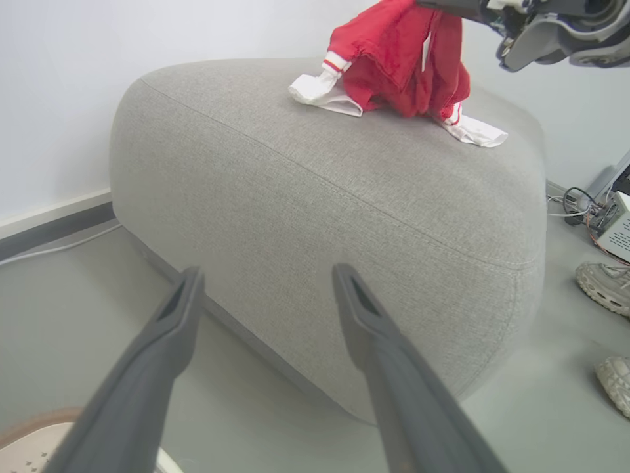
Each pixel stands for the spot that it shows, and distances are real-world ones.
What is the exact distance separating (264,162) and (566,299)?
97.0cm

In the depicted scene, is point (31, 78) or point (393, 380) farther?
point (31, 78)

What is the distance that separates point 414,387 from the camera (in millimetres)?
70

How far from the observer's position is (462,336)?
0.290 meters

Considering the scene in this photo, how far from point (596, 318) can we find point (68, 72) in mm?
1291

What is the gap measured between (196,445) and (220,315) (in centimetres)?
16.8

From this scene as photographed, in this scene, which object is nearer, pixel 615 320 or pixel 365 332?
pixel 365 332

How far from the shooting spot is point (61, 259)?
0.533m

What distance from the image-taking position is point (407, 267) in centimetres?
28.8

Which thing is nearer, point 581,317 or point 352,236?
point 352,236

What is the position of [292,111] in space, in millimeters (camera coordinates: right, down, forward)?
(-26, -144, 374)

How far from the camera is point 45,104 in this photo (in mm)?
453

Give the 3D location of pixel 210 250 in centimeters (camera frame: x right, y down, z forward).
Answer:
(-12.7, 1.7, 38.6)

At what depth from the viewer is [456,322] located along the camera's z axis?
28.6 centimetres

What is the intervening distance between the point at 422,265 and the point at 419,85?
212mm

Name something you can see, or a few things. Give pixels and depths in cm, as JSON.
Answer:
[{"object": "red jersey", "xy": [405, 71], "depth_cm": 36.0}, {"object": "seat", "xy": [314, 177], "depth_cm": 31.8}]

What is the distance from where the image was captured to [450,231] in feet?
0.959

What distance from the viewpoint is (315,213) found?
0.312m
